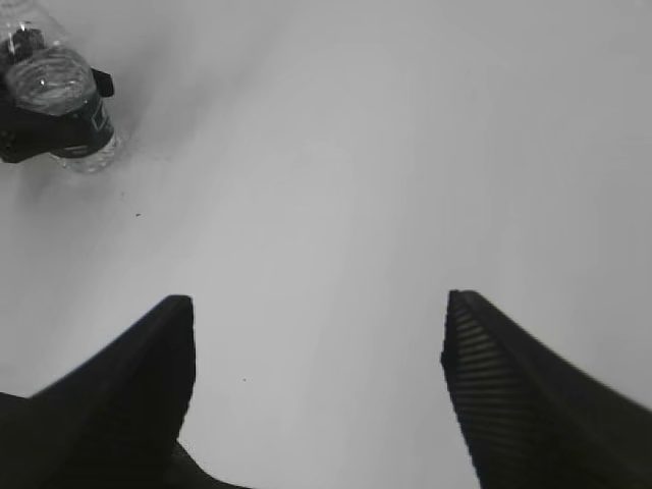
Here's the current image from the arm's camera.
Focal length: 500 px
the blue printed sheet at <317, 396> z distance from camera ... not in this picture
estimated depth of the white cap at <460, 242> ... not in view
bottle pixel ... <64, 97>
